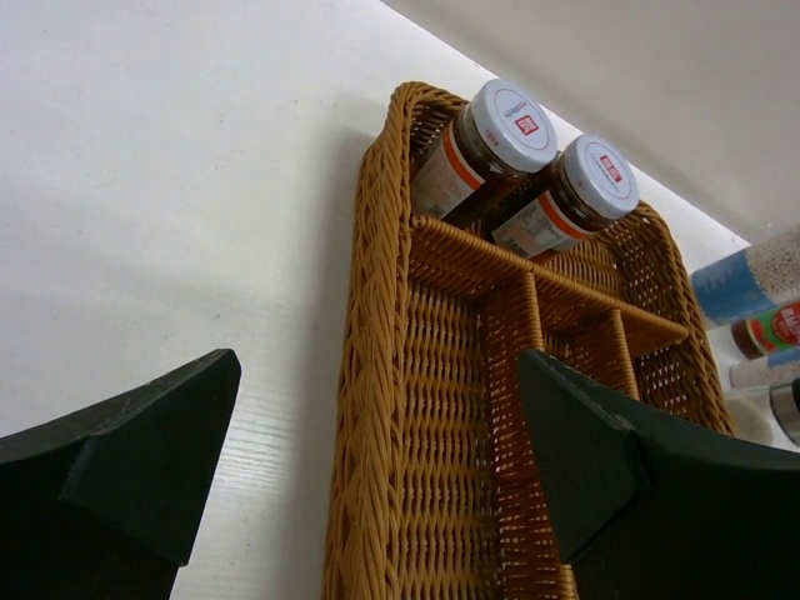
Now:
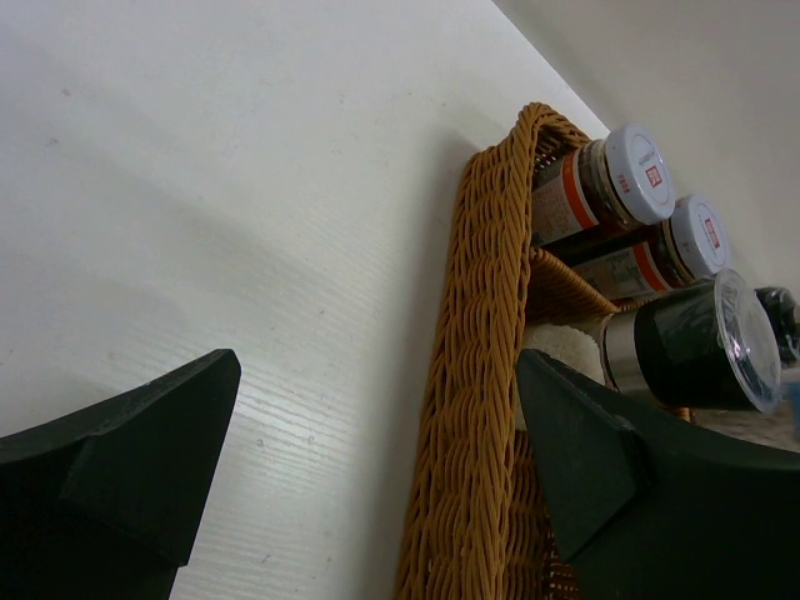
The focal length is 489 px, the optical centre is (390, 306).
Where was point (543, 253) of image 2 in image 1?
[425, 219]
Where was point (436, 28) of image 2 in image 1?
[320, 36]
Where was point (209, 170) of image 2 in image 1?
[85, 206]
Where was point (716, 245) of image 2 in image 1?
[618, 179]
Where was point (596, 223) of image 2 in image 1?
[483, 181]
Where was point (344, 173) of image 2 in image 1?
[230, 185]
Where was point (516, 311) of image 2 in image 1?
[396, 278]
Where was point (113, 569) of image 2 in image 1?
on the gripper
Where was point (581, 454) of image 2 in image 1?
on the gripper
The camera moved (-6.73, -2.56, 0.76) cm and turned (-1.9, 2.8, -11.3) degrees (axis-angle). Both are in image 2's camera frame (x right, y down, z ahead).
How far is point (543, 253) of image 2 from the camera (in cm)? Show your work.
Match in image 1: (425, 219)
Lens distortion: small
With the camera's turn undone = (425, 219) rotated by (1.9, -2.8, 11.3) degrees = (419, 209)
Parallax in x = 419 - 543 = -124 px
Pixels from centre = 419 - 390 = 29 px
Depth = (focal length · move right - pixels from centre · move ahead) / parallax = (489 · (-6.73) - 29 · 0.76) / (-124) = (-3290.97 - 22.04) / (-124) = -3313.01 / (-124) = 26.7 cm
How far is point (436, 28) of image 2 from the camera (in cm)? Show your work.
Match in image 1: (320, 36)
Lens distortion: small
With the camera's turn undone = (320, 36) rotated by (1.9, -2.8, 11.3) degrees = (351, 2)
Parallax in x = 351 - 436 = -85 px
Pixels from centre = 351 - 390 = -39 px
Depth = (focal length · move right - pixels from centre · move ahead) / parallax = (489 · (-6.73) - (-39) · 0.76) / (-85) = (-3290.97 - (-29.64)) / (-85) = -3261.33 / (-85) = 38.4 cm
